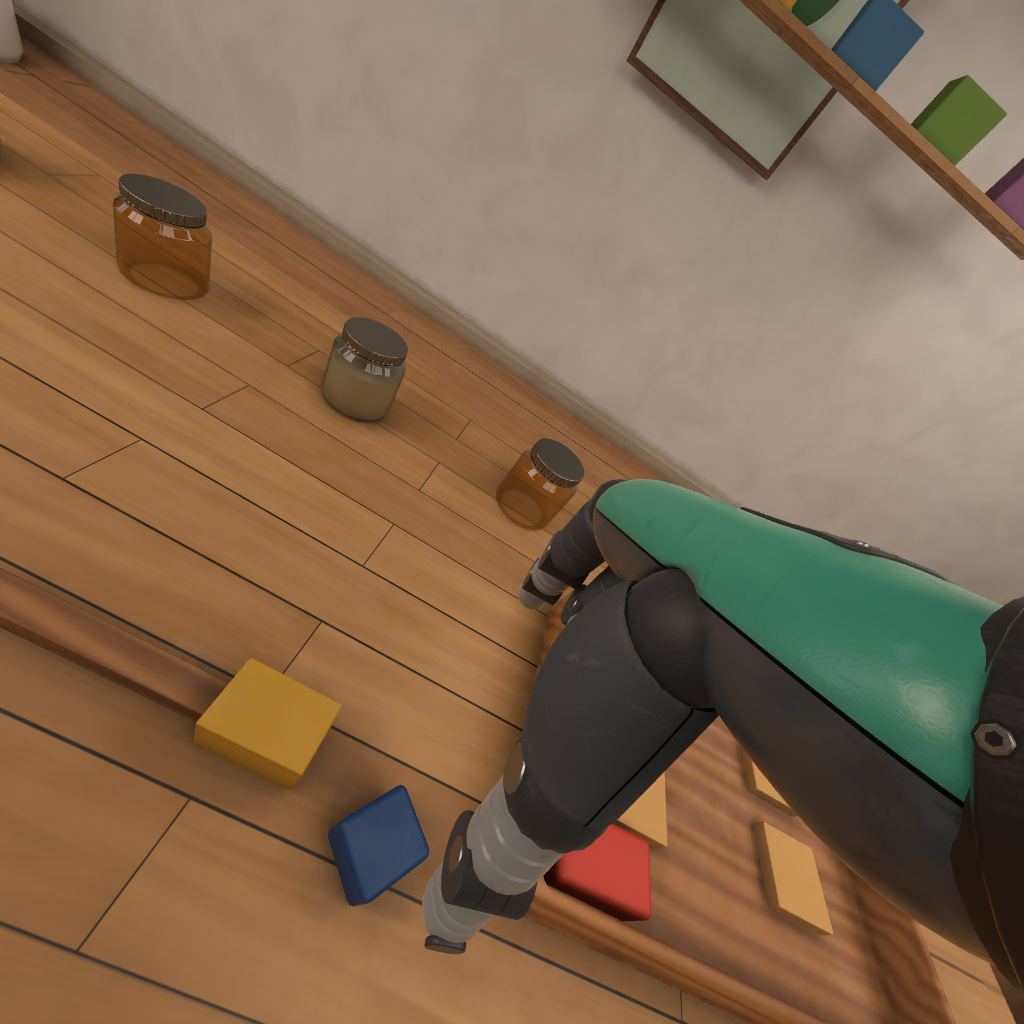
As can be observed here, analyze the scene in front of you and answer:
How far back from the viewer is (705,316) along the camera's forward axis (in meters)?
2.566

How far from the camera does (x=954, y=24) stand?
1.750 metres

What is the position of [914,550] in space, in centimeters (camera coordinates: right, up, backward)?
(293.5, -28.1, -312.1)

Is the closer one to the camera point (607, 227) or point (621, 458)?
point (607, 227)

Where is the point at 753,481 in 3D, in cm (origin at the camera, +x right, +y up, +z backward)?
(175.1, 22.1, -310.3)

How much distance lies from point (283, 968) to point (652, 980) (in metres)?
0.352

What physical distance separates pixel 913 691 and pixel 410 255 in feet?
10.686

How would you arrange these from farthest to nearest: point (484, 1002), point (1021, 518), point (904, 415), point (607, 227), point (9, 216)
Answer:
point (1021, 518) > point (904, 415) > point (607, 227) > point (9, 216) > point (484, 1002)

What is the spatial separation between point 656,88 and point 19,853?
3052mm

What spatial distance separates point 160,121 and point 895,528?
5.429 metres

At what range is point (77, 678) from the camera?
0.352 meters

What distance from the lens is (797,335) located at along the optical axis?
251.2cm

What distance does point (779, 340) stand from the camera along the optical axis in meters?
2.549

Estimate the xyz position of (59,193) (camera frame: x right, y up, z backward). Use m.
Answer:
(-0.743, 0.523, -0.702)

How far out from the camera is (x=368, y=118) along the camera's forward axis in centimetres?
239.1

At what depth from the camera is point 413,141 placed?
240.4 centimetres

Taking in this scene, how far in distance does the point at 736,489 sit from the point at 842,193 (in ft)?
5.773

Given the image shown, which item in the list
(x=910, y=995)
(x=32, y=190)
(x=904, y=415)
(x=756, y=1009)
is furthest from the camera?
(x=904, y=415)

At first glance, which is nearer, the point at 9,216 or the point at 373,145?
the point at 9,216

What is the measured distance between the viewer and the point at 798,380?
265.0 centimetres

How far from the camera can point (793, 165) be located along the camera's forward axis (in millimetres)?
2101

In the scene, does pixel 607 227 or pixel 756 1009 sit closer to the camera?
pixel 756 1009

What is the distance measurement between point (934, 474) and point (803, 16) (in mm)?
2581
